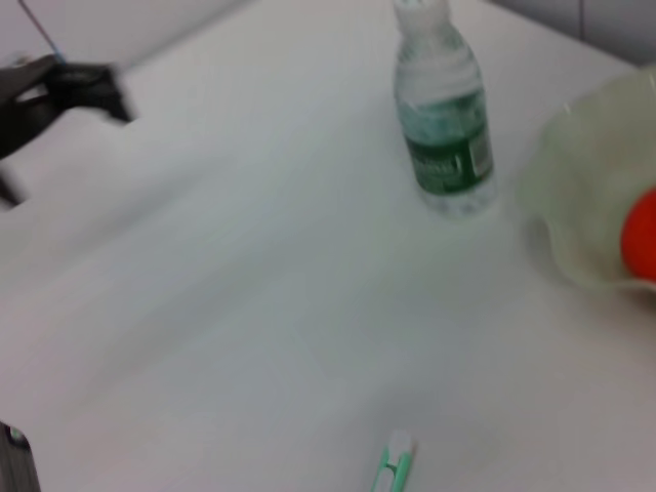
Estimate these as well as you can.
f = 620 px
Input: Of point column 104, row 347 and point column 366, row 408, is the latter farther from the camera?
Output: No
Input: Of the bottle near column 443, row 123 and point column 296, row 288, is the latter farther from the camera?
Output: Yes
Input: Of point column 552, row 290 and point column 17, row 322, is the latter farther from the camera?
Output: Yes
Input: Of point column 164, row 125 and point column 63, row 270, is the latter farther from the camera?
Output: No
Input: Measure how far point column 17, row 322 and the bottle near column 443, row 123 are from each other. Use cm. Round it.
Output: 40 centimeters
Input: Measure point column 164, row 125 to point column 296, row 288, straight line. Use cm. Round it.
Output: 28 centimeters
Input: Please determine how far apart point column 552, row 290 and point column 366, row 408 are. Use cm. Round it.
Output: 14 centimeters
